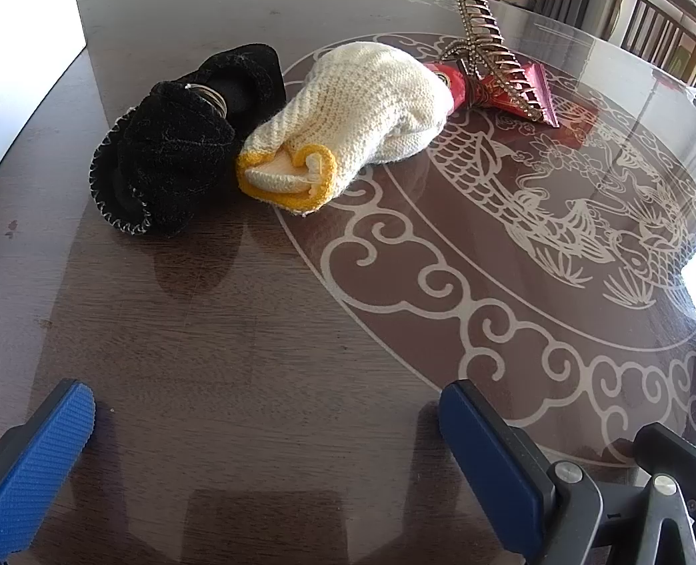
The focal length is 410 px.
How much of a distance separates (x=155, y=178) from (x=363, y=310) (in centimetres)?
8.1

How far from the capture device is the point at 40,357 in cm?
10.7

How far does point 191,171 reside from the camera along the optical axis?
123 mm

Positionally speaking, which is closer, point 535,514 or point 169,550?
point 535,514

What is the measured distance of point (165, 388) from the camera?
0.368ft

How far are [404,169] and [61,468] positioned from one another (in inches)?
6.82

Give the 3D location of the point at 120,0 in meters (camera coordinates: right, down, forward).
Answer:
(-0.215, -0.286, 0.295)

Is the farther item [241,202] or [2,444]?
[241,202]

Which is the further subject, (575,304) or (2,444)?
(575,304)

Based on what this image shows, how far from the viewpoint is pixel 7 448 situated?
0.198ft

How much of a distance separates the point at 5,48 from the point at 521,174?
287 millimetres

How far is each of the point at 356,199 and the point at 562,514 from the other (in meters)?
0.14

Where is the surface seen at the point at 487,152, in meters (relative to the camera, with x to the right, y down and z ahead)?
(0.076, -0.066, 0.203)

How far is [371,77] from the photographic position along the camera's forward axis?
0.15m

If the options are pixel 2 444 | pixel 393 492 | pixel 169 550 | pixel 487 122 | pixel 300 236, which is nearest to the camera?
pixel 2 444

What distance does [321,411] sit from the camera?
0.12 meters

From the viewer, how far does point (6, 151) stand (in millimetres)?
157

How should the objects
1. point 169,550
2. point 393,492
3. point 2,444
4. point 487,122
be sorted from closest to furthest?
point 2,444
point 169,550
point 393,492
point 487,122

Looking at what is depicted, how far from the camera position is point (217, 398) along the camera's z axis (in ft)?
0.37

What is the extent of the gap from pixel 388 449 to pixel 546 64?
36.3 centimetres

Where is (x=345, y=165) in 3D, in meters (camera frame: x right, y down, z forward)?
(0.000, -0.041, 0.143)

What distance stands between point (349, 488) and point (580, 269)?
0.14 metres

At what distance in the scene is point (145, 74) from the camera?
0.21 meters
